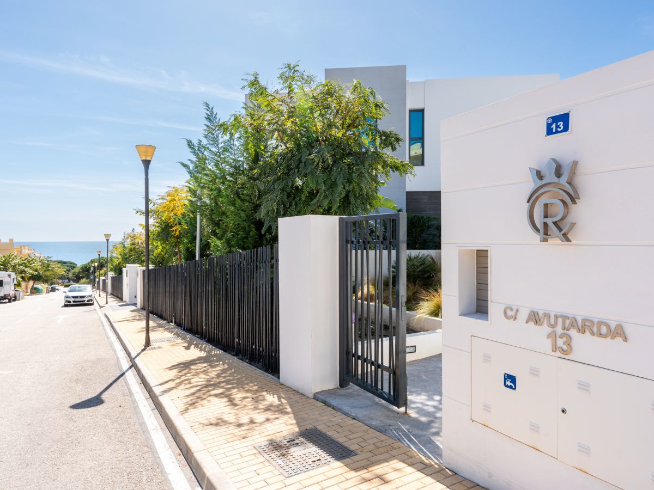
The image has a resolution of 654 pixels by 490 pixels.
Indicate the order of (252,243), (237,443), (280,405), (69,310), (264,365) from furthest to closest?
(69,310)
(252,243)
(264,365)
(280,405)
(237,443)

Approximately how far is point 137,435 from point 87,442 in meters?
0.56

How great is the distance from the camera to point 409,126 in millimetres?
19697

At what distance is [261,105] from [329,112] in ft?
6.06

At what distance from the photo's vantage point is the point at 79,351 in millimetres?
11219

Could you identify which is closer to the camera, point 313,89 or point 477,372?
point 477,372

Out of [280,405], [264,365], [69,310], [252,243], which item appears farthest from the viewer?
[69,310]

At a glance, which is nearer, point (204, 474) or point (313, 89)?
point (204, 474)

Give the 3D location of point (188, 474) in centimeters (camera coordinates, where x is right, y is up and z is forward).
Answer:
(-143, -237, 448)

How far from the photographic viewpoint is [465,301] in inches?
163

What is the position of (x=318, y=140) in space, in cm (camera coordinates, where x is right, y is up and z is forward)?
(-22, 268, 1106)

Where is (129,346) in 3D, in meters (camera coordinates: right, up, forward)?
(-5.00, -2.57, 10.99)

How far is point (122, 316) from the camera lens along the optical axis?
741 inches

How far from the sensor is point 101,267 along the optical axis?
6791 centimetres

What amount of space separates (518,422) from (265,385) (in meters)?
4.40

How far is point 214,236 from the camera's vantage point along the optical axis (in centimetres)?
1496

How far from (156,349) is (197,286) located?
7.62ft

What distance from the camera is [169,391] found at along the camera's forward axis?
22.7 ft

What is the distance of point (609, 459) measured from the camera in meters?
2.95

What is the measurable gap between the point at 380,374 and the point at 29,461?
4.34 meters

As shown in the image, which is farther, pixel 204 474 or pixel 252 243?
pixel 252 243

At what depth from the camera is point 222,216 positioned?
45.1ft

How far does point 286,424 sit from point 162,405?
2.08m
